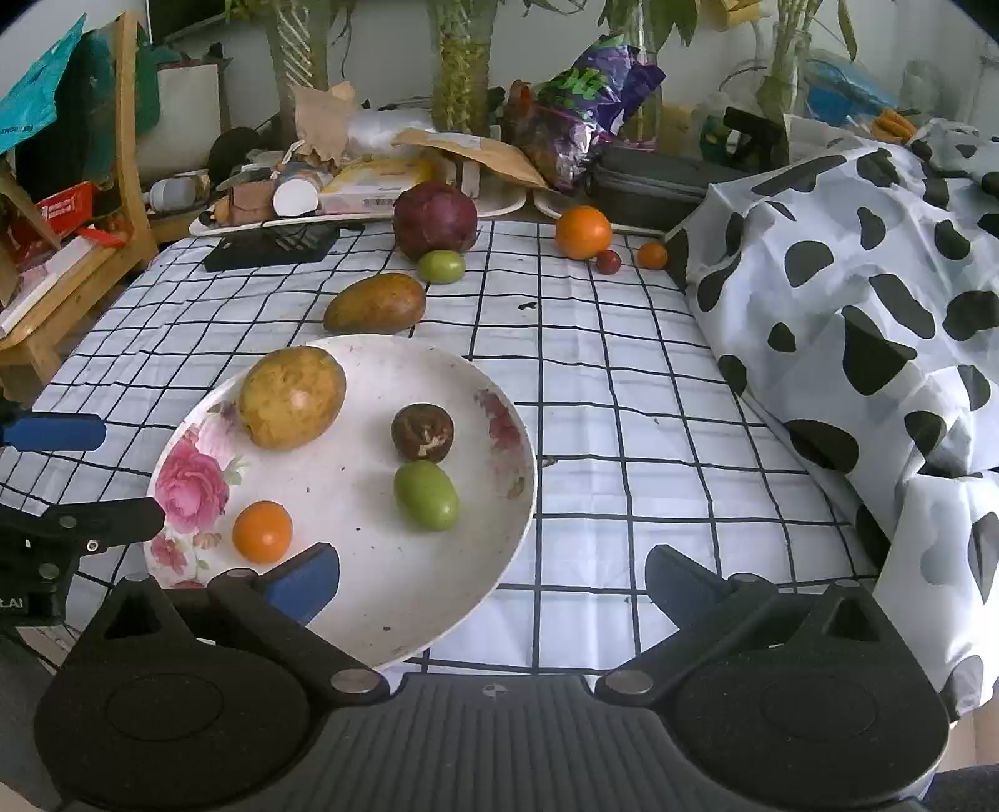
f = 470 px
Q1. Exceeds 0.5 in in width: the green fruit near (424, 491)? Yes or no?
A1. Yes.

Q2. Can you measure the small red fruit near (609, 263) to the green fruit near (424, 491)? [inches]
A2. 11.1 in.

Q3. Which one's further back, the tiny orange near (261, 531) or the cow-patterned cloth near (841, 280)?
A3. The cow-patterned cloth.

